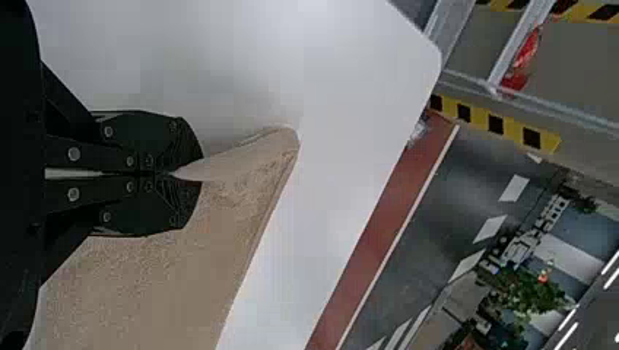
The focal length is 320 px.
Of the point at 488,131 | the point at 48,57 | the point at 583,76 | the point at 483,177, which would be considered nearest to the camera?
the point at 48,57

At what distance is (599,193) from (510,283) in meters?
6.184

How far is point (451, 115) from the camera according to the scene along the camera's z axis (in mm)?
1917

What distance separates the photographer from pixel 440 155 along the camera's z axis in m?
2.797

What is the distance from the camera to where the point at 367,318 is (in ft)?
11.964

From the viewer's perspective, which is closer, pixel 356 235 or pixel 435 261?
pixel 356 235

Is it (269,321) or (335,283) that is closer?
(269,321)

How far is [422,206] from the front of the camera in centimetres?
314.2

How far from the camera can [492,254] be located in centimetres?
789.9

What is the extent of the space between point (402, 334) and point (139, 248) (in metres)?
6.052

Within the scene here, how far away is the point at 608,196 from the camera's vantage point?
10331 millimetres

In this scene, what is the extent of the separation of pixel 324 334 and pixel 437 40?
2.844m

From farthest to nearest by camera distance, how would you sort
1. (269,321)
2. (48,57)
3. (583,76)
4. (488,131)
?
(488,131) → (583,76) → (269,321) → (48,57)

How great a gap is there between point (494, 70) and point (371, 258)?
79.01 inches

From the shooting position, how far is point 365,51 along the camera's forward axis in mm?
313

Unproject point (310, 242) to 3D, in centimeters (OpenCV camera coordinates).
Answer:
(0.1, 9.0, 41.1)

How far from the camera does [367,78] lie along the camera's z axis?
1.089 ft

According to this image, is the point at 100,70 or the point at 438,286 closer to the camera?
the point at 100,70

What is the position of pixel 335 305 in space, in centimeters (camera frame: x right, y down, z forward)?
(24.7, 128.6, 307.2)

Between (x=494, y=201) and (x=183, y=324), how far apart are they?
19.780 feet

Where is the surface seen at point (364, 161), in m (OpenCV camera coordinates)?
(0.069, -0.016, 0.401)

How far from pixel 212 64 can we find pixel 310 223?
0.748ft

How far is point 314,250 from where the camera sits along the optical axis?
1.396 feet
